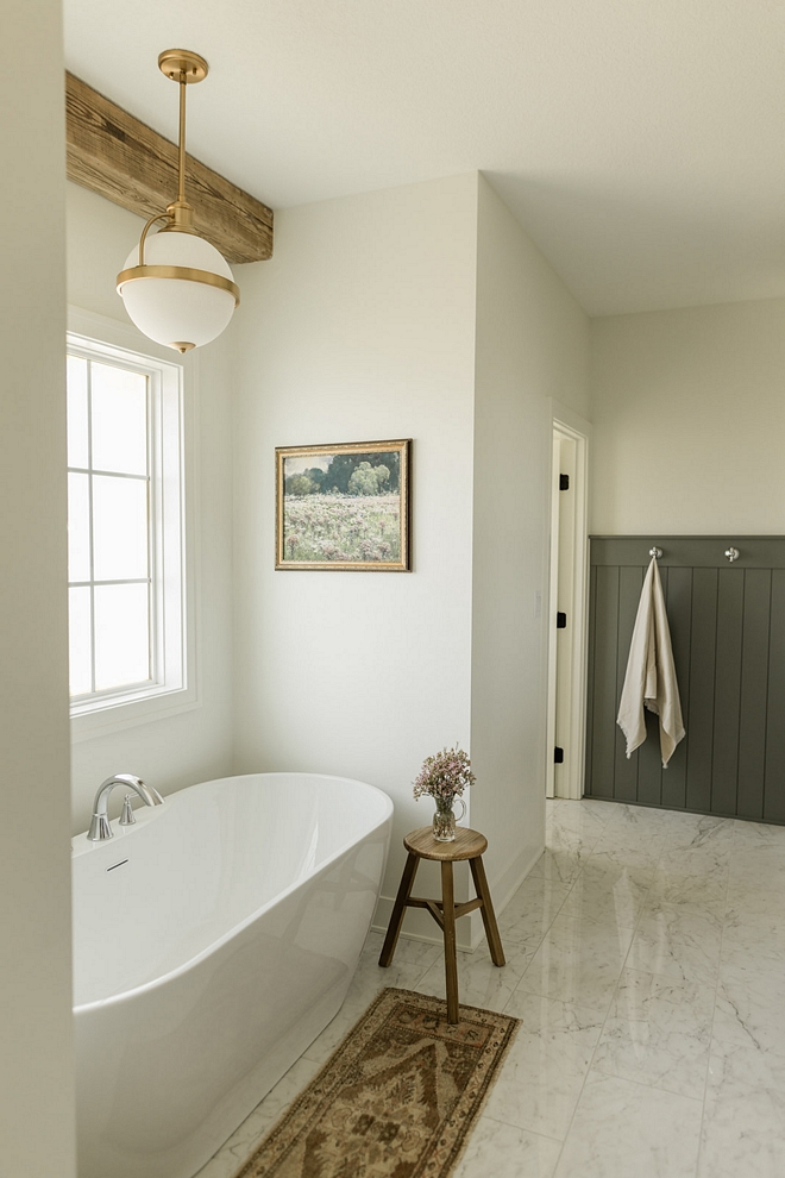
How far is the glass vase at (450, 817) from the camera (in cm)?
261.1
